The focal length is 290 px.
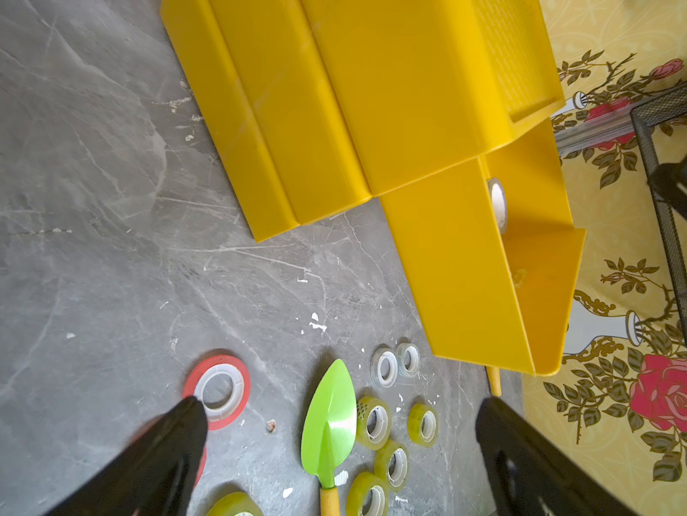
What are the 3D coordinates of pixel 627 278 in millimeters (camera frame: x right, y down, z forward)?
(611, 41, 633)

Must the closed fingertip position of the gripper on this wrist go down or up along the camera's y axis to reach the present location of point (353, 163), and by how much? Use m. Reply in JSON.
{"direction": "up", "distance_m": 0.099}

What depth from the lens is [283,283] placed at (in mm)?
294

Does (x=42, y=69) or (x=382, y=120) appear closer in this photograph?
(x=382, y=120)

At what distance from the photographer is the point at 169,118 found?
240 mm

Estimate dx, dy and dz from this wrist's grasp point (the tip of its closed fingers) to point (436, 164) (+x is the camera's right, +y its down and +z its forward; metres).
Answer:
(0.045, -0.088, 0.035)

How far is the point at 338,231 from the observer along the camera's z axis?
0.356 m

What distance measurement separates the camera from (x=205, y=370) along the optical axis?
22.8 cm

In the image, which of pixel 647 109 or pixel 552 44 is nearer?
pixel 552 44

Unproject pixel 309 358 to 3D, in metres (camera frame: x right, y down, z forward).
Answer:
(-0.036, 0.098, 0.303)

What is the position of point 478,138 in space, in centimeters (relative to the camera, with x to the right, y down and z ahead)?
(5.5, -4.5, 11.6)

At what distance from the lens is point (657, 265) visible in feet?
1.982

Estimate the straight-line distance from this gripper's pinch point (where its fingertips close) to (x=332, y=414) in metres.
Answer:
0.235

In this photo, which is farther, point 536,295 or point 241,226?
point 241,226

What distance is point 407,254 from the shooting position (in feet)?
0.558

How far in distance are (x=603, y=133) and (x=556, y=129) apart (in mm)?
94

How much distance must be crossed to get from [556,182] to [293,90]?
24.0 cm

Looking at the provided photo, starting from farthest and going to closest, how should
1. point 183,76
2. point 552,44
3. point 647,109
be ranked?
point 647,109
point 552,44
point 183,76

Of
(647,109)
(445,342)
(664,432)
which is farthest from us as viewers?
(647,109)

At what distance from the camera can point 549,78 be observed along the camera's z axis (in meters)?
0.223

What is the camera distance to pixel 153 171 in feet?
0.744

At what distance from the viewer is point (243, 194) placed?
0.252 m

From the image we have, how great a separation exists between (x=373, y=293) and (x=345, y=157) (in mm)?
242

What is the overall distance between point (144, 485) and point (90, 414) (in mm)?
167

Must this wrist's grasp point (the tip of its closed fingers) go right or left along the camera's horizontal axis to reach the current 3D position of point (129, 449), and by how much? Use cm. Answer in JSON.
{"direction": "left", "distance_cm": 5.2}

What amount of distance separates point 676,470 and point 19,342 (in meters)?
0.937

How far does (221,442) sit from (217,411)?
2.6cm
